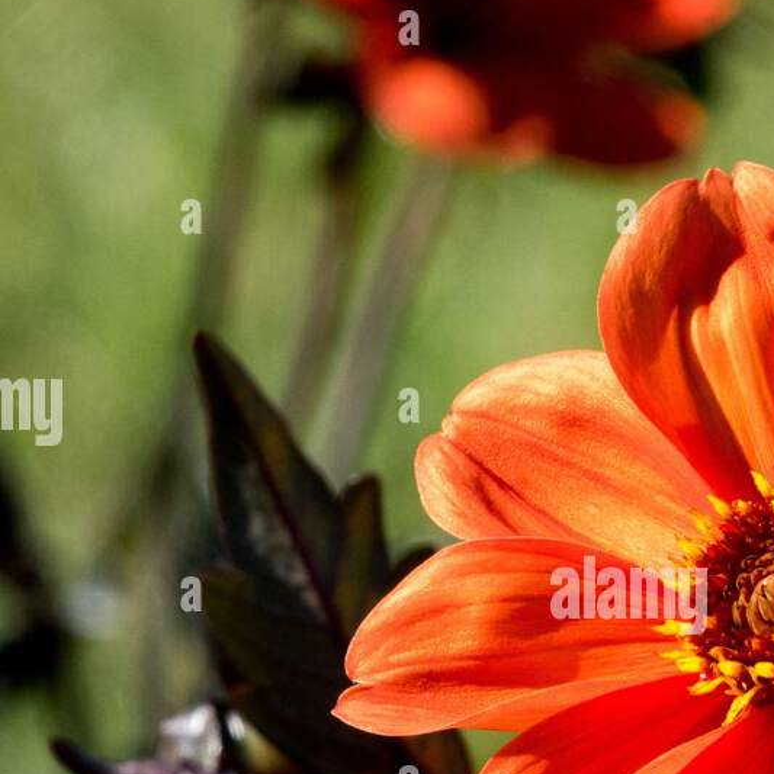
**open gripper how much for the shadowed petal at 490,641?**
19mm

**I'd like the distance from the camera to the flower center disc at 771,596.**
371mm

**What distance separates the shadowed petal at 490,641 from the camera?**
359mm

